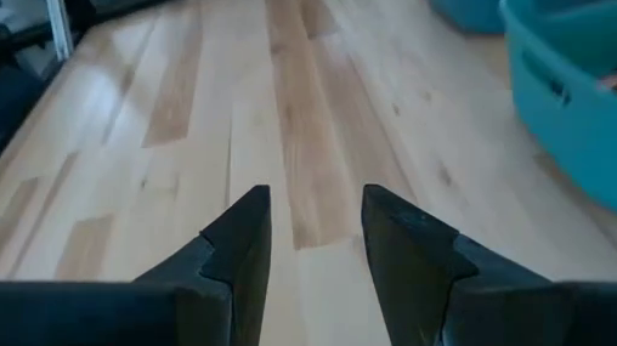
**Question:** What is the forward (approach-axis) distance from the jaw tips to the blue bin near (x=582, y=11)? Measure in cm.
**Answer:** Around 17 centimetres to go.

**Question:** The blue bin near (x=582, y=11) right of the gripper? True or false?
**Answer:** true

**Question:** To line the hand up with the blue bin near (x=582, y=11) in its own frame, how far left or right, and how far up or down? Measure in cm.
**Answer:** Move the gripper 19 centimetres right and 4 centimetres up.

